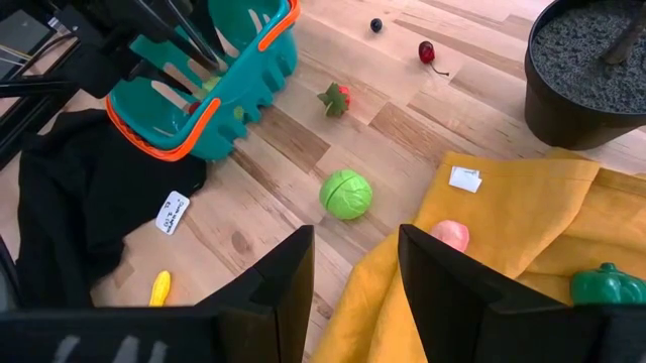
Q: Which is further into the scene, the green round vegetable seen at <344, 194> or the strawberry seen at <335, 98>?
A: the strawberry
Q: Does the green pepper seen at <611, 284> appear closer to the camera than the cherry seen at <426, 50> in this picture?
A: yes
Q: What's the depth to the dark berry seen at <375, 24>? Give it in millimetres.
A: 419 millimetres
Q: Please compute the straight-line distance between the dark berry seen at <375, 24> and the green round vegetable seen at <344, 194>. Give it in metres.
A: 0.241 metres
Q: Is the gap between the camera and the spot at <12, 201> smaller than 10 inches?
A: no
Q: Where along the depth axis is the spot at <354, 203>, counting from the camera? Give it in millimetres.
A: 318 millimetres
